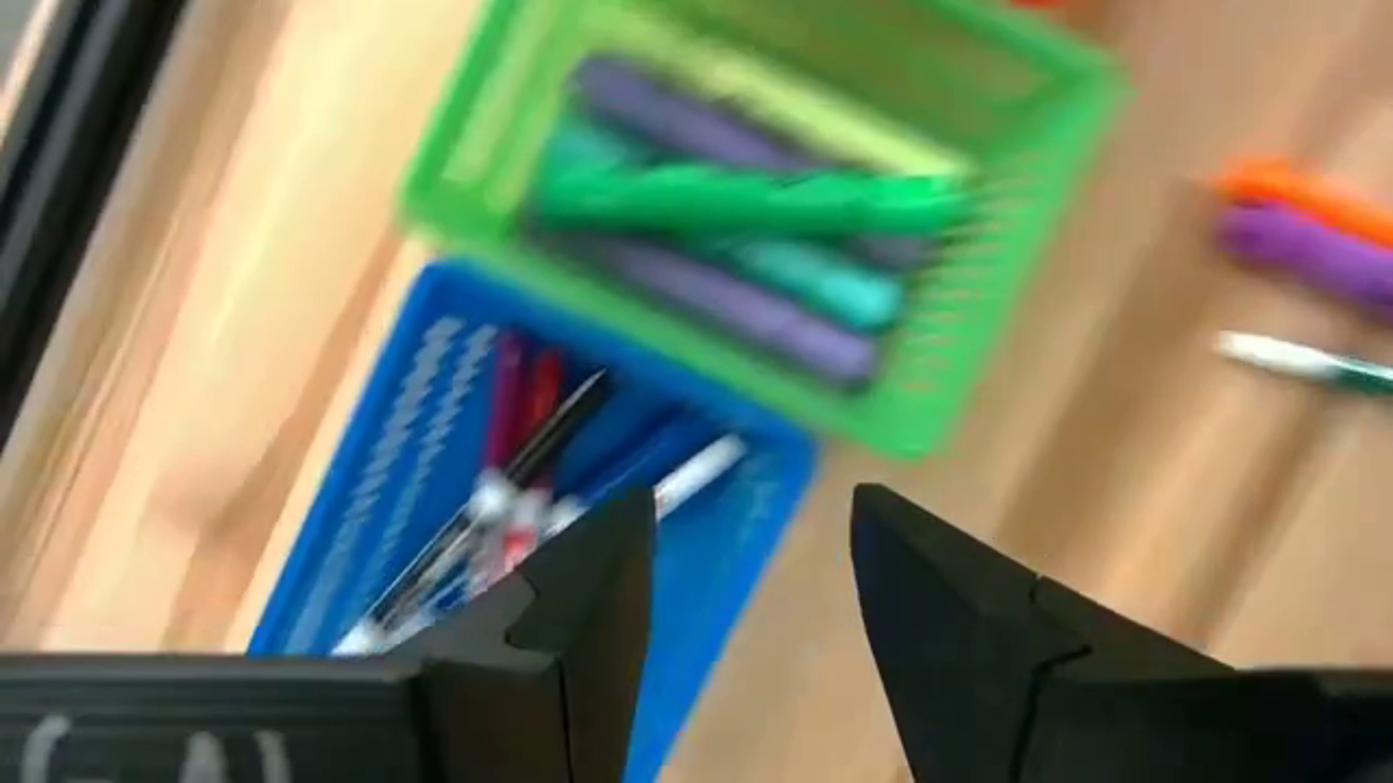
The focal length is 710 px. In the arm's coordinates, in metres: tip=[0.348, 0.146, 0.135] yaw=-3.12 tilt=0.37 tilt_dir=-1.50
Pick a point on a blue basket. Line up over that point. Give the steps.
Blue basket: at (469, 533)
Where the gripper would land: (742, 465)
Offset right in the image ~ -0.085 m
Offset up in the image ~ -0.021 m
Image right, in the arm's axes = (cos(yaw), sin(yaw)) = (cos(-3.12), sin(-3.12)) = (-1.000, -0.022)
Image up, in the arm's axes = (-sin(yaw), cos(yaw)) = (0.022, -1.000)
Move = offset right * image right + offset up * image up = -0.085 * (-1.000, -0.022) + (-0.021) * (0.022, -1.000) = (0.085, 0.023) m
Goal = tip + move = (0.348, 0.146) + (0.085, 0.023) = (0.433, 0.169) m
Length of the move = sqrt(0.085**2 + 0.023**2) = 0.088 m
Lined up already (within 0.02 m)? 0.088 >= 0.02, so no
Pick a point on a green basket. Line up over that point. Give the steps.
Green basket: at (941, 388)
Where the gripper would land: (742, 465)
Offset right in the image ~ 0.051 m
Offset up in the image ~ 0.023 m
Image right, in the arm's axes = (cos(yaw), sin(yaw)) = (cos(-3.12), sin(-3.12)) = (-1.000, -0.022)
Image up, in the arm's axes = (-sin(yaw), cos(yaw)) = (0.022, -1.000)
Move = offset right * image right + offset up * image up = 0.051 * (-1.000, -0.022) + 0.023 * (0.022, -1.000) = (-0.050, -0.024) m
Goal = tip + move = (0.348, 0.146) + (-0.050, -0.024) = (0.298, 0.122) m
Length of the move = sqrt((-0.050)**2 + (-0.024)**2) = 0.055 m
Lined up already (within 0.02 m)? 0.055 >= 0.02, so no
